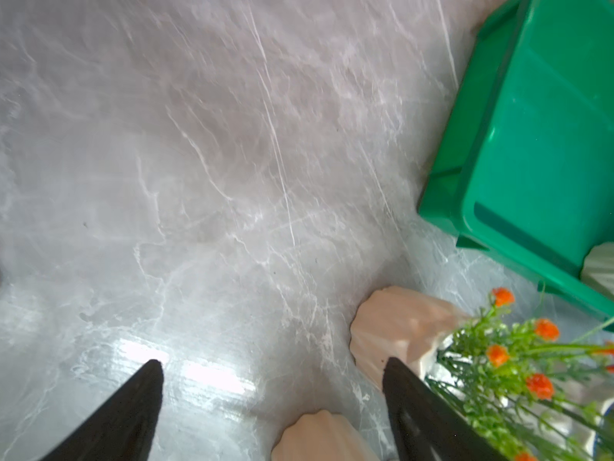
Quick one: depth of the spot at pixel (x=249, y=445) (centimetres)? 21.9 centimetres
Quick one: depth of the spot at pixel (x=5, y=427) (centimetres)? 15.5 centimetres
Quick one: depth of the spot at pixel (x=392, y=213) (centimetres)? 26.5 centimetres
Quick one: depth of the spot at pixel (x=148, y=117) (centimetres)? 18.3 centimetres
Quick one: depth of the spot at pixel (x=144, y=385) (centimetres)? 7.3 centimetres
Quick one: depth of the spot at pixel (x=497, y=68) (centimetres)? 24.6 centimetres
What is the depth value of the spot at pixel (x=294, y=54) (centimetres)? 22.4 centimetres
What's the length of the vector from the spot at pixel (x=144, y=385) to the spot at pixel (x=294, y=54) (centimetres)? 24.4 centimetres
